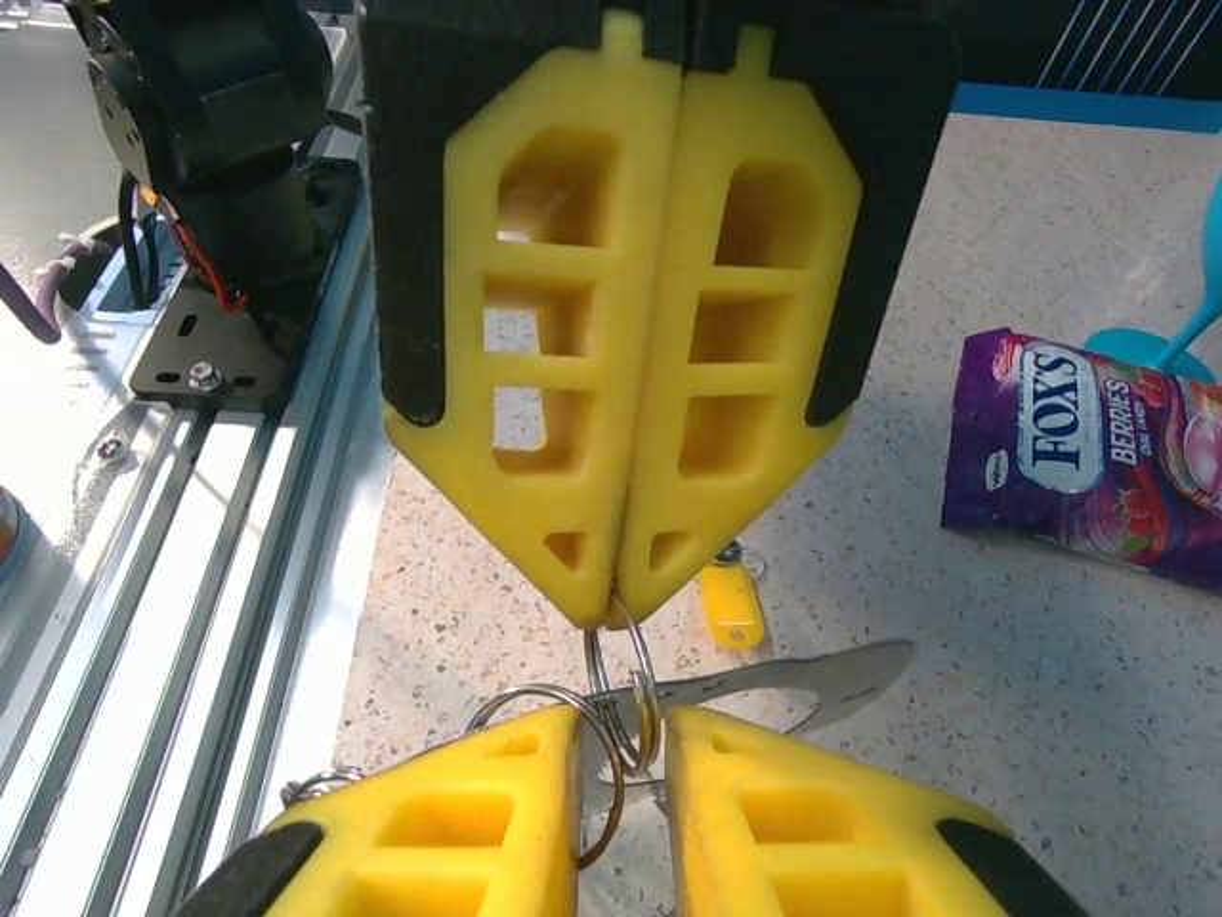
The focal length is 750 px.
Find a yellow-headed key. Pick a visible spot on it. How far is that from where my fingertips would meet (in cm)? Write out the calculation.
Where the fingertips would meet: at (625, 744), depth: about 9.3 cm
Yellow-headed key: at (730, 597), depth: about 30.4 cm
Ahead = object depth - fingertip depth = 30.4 - 9.3 = 21.1 cm
Right of the fingertips: about 4.6 cm
Down from the fingertips: about 1.8 cm
Total distance = sqrt(ahead^2 + right^2 + down^2) = sqrt(21.1^2 + 4.6^2 + 1.8^2) = 21.7 cm
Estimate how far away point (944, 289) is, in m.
0.45
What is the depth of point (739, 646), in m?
0.29
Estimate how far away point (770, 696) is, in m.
0.29
